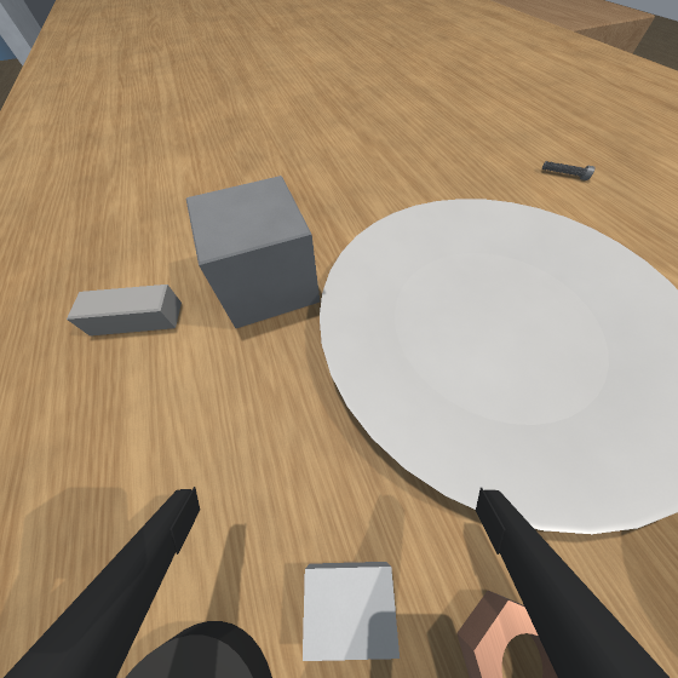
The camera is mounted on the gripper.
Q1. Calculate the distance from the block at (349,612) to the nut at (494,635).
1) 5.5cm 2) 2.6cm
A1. 1)

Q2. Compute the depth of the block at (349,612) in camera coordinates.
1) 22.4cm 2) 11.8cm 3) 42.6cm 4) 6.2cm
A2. 2)

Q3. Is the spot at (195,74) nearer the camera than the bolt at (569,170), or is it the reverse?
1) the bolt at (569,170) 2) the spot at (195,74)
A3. 1)

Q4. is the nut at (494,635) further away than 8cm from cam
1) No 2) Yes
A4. 2)

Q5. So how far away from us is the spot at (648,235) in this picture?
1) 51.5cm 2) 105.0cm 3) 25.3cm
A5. 3)

